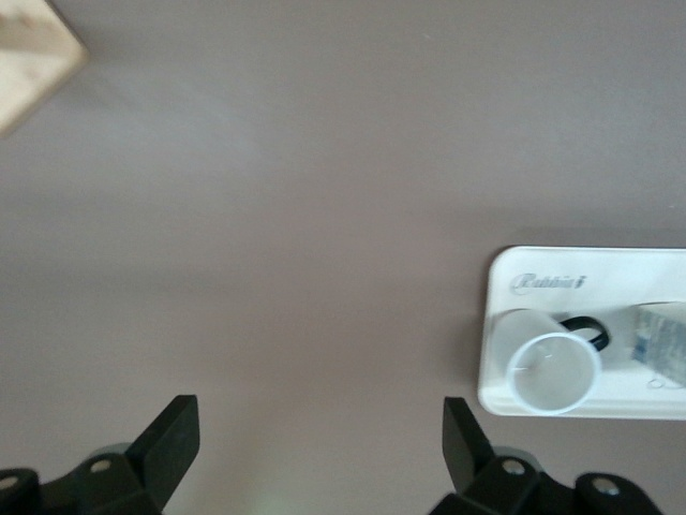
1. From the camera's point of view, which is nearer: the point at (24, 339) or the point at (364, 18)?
The point at (364, 18).
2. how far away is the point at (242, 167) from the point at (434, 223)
Around 233mm.
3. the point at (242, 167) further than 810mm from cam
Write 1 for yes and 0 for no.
0
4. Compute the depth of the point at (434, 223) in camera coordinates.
Around 489mm.
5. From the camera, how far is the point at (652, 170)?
Around 468mm.
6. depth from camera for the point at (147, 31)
Around 451mm.
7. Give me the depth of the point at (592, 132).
Around 461mm.
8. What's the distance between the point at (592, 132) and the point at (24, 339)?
Around 743mm.
